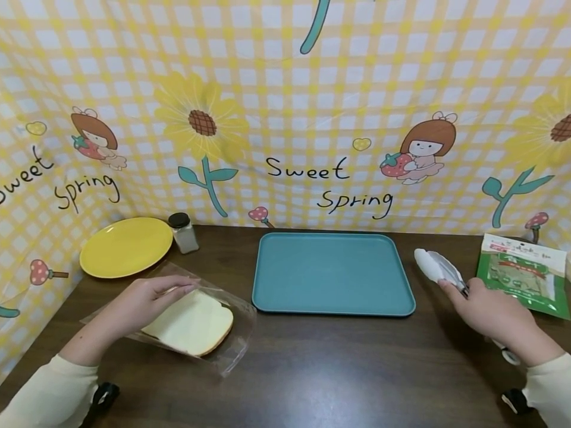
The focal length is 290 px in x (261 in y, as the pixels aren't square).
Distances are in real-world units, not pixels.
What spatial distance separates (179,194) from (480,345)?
2.172 ft

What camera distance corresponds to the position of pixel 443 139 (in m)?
0.521

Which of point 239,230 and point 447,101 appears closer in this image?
point 447,101

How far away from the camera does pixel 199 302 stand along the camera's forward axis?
1.701 feet

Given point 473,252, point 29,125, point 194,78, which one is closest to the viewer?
point 194,78

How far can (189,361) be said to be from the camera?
47.5 centimetres

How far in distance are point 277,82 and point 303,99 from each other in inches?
1.98

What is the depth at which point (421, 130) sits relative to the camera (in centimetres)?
50.9

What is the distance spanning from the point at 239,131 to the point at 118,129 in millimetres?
230

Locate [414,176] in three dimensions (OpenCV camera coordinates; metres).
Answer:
(0.253, -0.082, 0.580)

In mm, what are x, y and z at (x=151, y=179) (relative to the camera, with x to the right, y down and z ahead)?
(-289, -82, 614)

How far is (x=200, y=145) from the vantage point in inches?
22.77

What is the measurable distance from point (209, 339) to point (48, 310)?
1.069 feet

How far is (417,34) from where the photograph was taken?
1.319ft

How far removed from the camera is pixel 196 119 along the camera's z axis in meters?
0.530

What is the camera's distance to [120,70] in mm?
480

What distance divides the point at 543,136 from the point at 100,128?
0.785 m

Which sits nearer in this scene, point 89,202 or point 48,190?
point 48,190

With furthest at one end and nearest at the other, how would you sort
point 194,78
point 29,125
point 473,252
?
point 473,252 → point 29,125 → point 194,78

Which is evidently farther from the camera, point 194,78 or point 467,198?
point 467,198

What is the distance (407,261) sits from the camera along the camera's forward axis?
628 mm

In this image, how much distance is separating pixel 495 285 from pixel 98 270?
0.798 meters

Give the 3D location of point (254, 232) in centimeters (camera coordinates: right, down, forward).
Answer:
(-8.0, 5.2, 73.2)
